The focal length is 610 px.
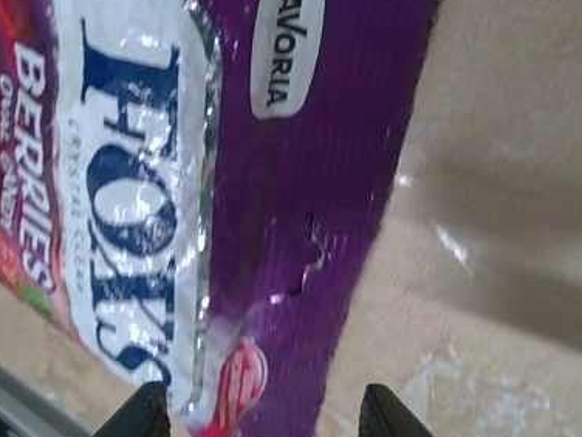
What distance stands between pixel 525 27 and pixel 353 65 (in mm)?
23

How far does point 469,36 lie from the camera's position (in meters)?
0.086

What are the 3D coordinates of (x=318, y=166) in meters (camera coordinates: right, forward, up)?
(0.004, 0.098, 0.008)

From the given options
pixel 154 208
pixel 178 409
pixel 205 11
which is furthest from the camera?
pixel 178 409

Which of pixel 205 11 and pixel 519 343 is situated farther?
pixel 519 343

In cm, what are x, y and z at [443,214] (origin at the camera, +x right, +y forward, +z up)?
(2.5, 10.2, 0.1)

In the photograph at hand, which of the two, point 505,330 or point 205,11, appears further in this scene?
point 505,330

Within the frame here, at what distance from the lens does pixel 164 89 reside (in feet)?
0.288

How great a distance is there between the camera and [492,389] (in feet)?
0.367

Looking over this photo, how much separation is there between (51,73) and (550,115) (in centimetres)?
7.9

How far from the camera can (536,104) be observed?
8.5cm

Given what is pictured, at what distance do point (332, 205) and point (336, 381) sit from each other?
2.03 inches

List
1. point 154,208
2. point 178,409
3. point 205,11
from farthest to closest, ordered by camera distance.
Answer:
point 178,409 > point 154,208 > point 205,11

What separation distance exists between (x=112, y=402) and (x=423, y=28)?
0.619 ft

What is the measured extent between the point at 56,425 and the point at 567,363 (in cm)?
24.6

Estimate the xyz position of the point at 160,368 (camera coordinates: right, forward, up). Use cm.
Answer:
(-2.6, 12.1, -3.0)

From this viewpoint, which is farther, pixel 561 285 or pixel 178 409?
pixel 178 409

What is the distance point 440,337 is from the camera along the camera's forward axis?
0.113 meters

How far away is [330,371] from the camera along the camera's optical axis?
0.135m

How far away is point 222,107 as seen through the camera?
87mm

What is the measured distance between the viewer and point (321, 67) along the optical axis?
0.287 feet

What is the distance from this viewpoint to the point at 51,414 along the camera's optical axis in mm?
280
